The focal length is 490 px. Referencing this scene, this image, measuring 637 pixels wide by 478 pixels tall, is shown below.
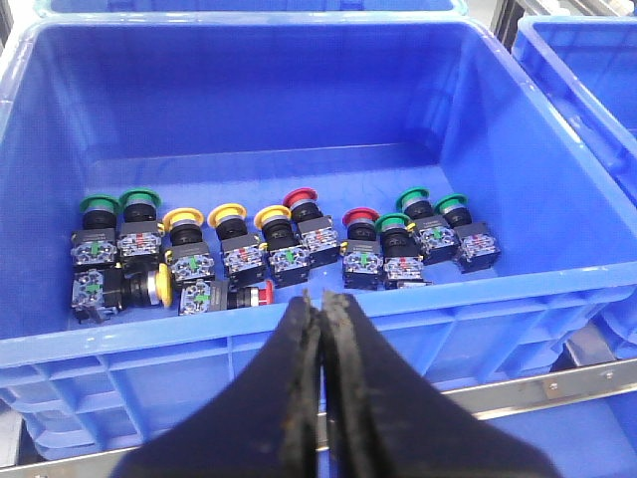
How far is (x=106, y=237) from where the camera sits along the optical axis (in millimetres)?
436

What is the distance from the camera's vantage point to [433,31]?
499mm

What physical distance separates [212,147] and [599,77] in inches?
18.37

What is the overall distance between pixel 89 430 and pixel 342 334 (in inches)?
11.04

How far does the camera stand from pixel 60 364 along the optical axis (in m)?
0.252

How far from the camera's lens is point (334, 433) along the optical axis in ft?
0.316

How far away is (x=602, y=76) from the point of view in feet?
1.930

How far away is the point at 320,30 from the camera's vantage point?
18.61 inches

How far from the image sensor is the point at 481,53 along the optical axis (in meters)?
0.482

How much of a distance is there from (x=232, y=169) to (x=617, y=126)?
1.224 ft

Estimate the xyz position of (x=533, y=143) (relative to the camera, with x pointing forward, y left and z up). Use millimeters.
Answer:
(418, -183, 62)

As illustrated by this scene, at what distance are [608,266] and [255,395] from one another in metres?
0.296

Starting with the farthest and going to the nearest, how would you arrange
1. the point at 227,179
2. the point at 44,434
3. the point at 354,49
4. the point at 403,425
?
the point at 227,179, the point at 354,49, the point at 44,434, the point at 403,425

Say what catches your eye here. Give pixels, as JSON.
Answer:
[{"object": "blue crate", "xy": [264, 332]}]

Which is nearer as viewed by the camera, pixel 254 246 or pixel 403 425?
pixel 403 425

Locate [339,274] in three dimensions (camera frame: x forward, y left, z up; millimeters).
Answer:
(474, -20, -56)

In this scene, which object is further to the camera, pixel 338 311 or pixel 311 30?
pixel 311 30

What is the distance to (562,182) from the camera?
387 millimetres
